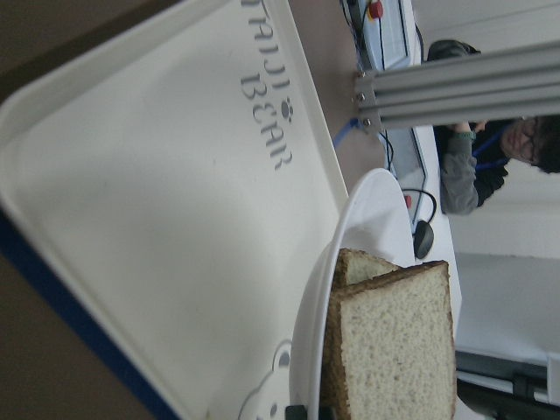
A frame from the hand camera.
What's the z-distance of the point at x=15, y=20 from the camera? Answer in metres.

0.175 m.

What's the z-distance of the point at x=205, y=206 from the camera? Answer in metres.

0.277 m.

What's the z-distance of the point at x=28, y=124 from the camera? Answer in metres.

0.180 m.

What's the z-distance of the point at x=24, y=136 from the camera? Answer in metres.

0.178 m.

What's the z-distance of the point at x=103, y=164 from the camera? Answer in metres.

0.212 m.

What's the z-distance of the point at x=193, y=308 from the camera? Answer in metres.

0.269 m.

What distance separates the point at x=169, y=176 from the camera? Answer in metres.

0.249 m.

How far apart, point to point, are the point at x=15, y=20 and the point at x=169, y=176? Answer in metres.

0.107 m.

